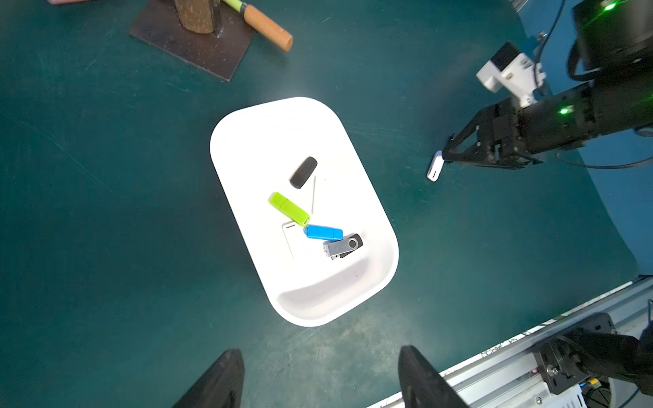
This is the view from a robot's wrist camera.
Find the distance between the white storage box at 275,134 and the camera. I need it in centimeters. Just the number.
31.8
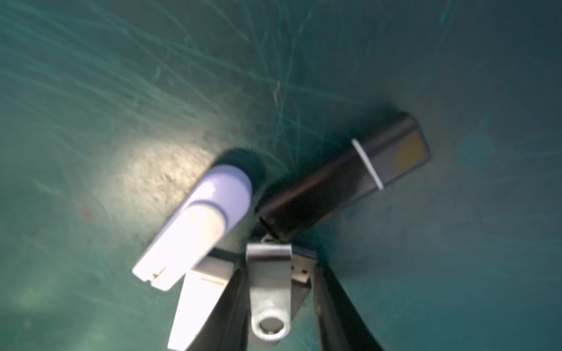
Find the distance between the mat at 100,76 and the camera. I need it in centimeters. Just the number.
6.4
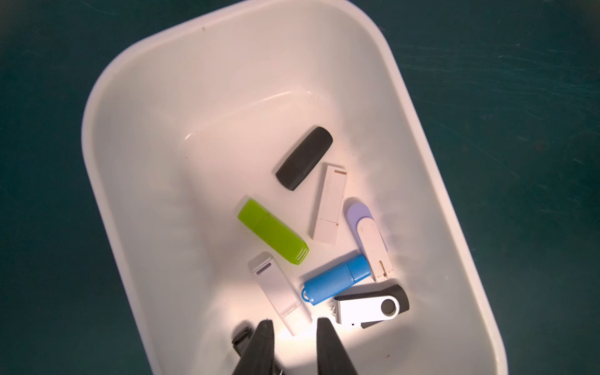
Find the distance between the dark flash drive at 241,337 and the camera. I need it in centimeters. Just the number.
15.7
